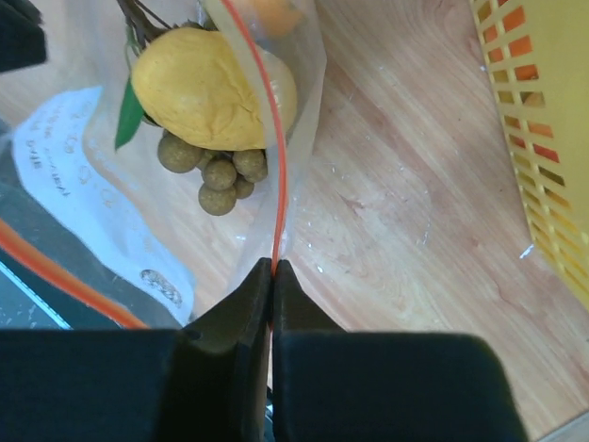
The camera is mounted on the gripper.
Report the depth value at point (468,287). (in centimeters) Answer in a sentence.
Point (468,287) is at a depth of 33.9 cm.
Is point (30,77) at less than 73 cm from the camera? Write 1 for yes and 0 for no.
1
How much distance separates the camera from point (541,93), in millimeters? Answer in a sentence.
Point (541,93) is at a depth of 197 mm.
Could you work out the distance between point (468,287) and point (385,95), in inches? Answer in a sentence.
Measured in 3D, the distance from point (468,287) to point (385,95) is 7.5 in.
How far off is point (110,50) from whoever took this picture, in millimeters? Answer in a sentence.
Point (110,50) sits 326 mm from the camera.
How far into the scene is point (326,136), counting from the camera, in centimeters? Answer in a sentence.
From the lens, point (326,136) is about 32.0 cm away.
